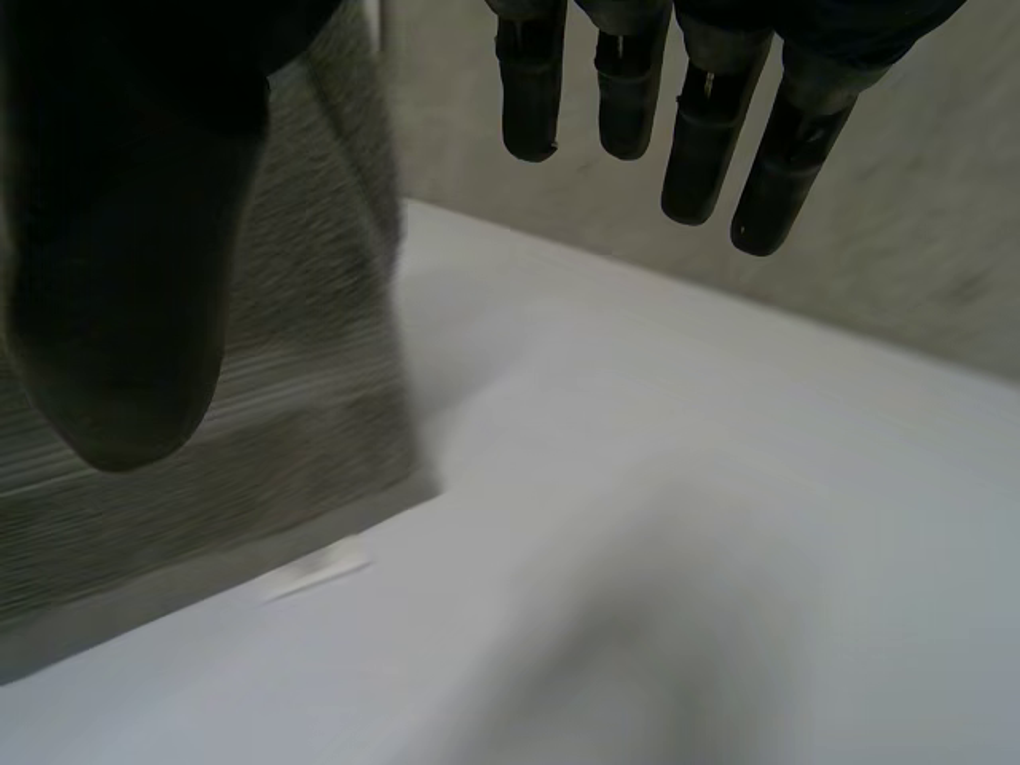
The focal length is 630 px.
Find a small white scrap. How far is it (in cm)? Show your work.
Position in the image: (345, 557)
Endpoints: (266, 593), (363, 548)
Span in the image = sqrt((363 - 266)^2 + (593 - 548)^2) = 107 px
Real span ≈ 4.7 cm
Distance = focal length * real span / span in the image = 630 * 4.7 / 107 = 27.7 cm
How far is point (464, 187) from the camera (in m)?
0.902
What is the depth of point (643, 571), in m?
0.299
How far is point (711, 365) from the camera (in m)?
0.518
